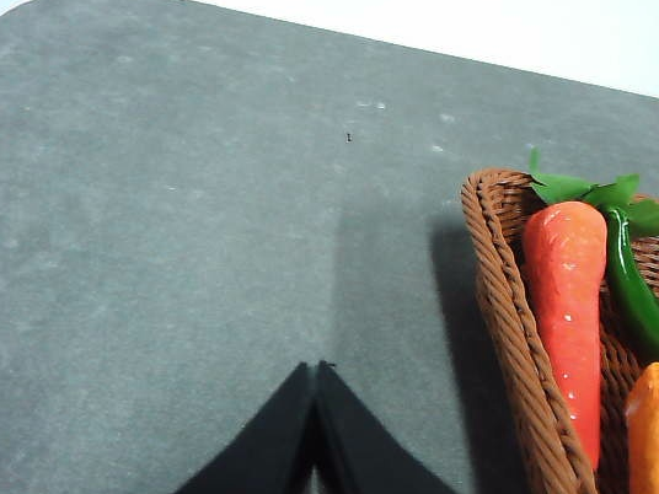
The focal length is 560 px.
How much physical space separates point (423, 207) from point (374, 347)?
14.9 centimetres

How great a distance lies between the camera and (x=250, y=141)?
430mm

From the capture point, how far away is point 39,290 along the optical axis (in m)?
0.272

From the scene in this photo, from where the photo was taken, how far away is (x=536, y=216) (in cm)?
30.0

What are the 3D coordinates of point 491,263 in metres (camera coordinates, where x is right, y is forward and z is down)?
(0.073, 0.254, 0.007)

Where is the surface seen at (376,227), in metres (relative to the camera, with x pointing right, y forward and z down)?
(0.032, 0.372, -0.013)

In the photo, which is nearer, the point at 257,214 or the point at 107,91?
the point at 257,214

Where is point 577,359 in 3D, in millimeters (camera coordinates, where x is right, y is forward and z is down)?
(108, 246, 49)

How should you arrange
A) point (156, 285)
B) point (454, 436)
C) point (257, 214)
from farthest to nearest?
1. point (257, 214)
2. point (156, 285)
3. point (454, 436)

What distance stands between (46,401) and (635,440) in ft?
0.777

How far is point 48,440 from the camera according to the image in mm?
214

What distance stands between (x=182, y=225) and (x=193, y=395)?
122 mm

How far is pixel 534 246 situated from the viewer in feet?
0.956

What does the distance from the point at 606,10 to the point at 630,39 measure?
1.99 inches

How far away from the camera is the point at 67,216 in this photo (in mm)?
318

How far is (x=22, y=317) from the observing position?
0.842ft

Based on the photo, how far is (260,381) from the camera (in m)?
0.256

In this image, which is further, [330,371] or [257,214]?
[257,214]

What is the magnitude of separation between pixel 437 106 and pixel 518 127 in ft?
0.272

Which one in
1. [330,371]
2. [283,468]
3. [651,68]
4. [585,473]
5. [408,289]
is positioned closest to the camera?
[283,468]

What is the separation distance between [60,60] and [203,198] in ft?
0.744

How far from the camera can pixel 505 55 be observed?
2.319ft

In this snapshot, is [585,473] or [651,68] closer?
[585,473]
